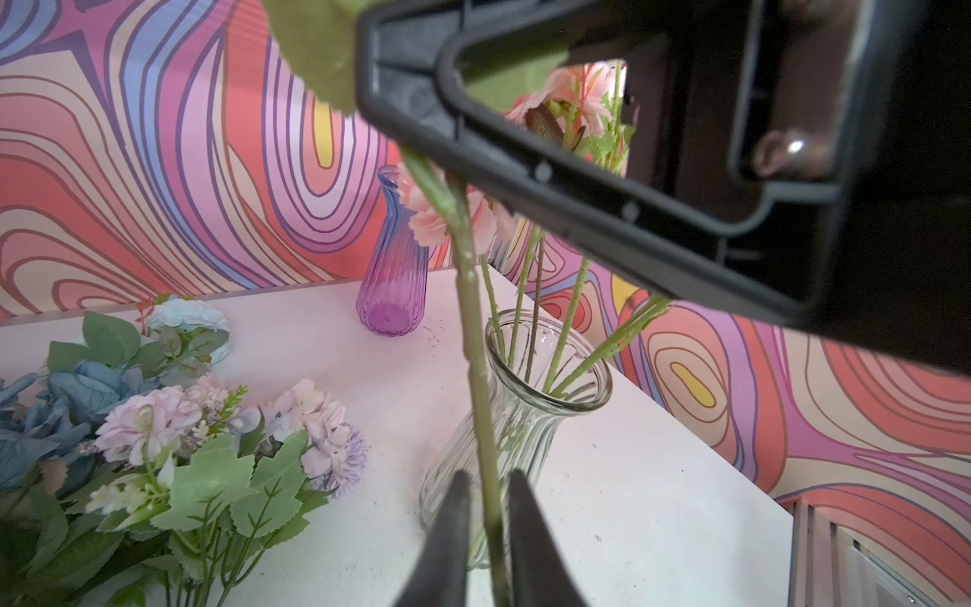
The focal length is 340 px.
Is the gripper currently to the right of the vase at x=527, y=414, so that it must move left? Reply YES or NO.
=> NO
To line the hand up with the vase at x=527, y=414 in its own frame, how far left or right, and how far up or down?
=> It's 28 mm right and 78 mm down in the gripper's frame.
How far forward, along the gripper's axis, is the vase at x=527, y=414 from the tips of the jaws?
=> Around 109 mm forward.
